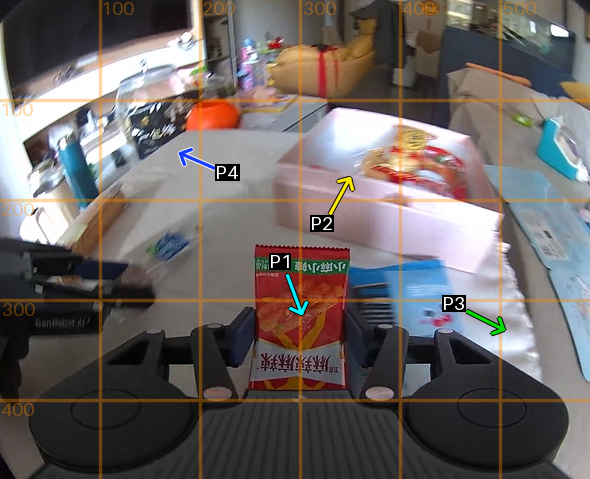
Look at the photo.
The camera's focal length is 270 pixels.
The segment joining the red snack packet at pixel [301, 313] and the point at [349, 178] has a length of 5 in.
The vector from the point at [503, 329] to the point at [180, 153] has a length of 19 in.
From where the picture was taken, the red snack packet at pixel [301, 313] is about 5 in away.
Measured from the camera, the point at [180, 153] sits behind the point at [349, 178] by 8 in.
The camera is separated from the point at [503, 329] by 7 in.
